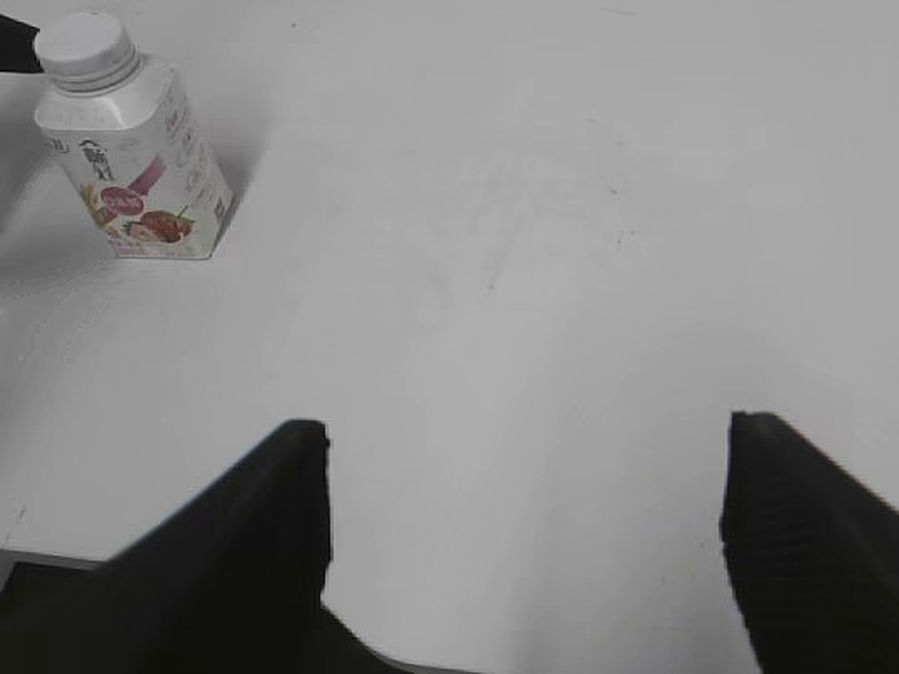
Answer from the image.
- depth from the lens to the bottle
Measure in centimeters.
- 38.4cm.
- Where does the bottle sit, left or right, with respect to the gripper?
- Left.
